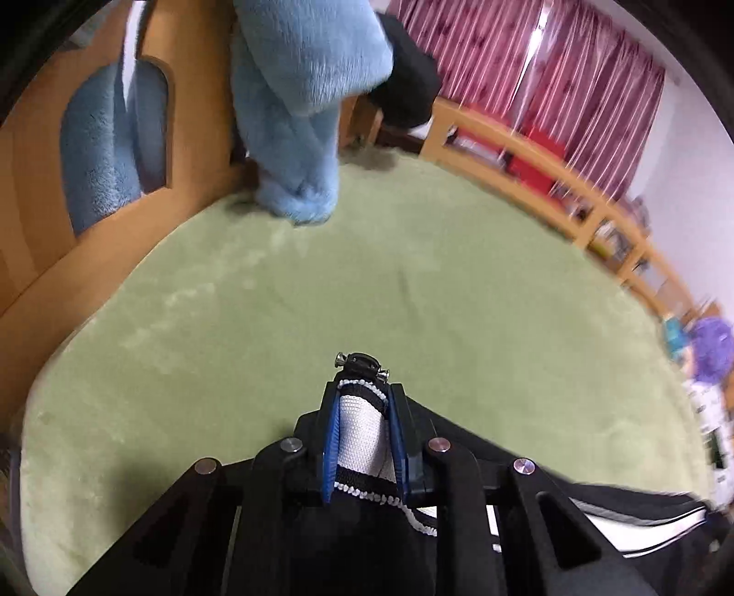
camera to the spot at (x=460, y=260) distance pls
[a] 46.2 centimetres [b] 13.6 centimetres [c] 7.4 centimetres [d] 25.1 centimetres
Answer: [a]
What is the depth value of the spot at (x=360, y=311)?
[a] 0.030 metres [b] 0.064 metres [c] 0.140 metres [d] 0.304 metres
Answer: [d]
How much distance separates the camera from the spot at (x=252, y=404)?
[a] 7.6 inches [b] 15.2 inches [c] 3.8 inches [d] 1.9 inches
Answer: [a]
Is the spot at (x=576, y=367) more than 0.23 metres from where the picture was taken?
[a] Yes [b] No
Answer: [a]
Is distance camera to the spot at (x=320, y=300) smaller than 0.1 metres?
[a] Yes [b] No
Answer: [b]
